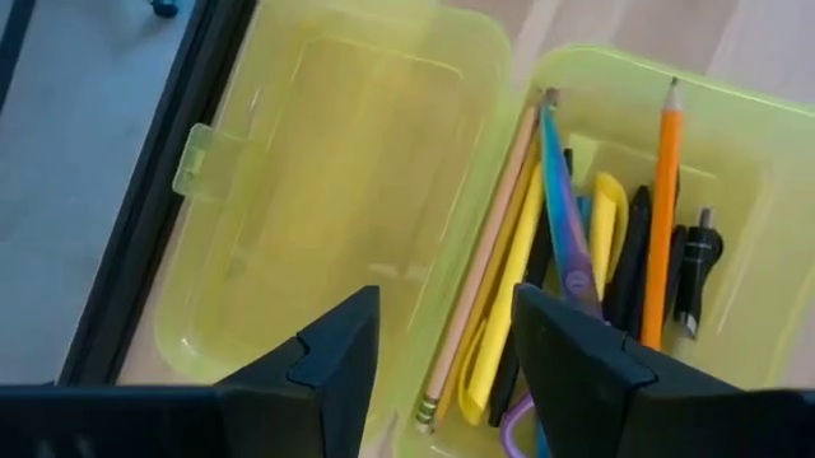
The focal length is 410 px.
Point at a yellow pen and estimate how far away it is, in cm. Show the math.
Position in the image: (499, 319)
Edge pixels: (475, 404), (542, 174)
Apparent size = √((542 − 475)² + (404 − 174)²) = 240 px
Physical size ≈ 12.3 cm
Distance = focal length × physical size ÷ apparent size = 410 × 12.3 ÷ 240 = 21.0 cm
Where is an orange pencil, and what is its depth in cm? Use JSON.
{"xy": [671, 112], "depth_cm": 18.6}
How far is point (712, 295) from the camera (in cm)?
20.4
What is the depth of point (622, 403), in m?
0.061
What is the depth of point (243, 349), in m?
0.237
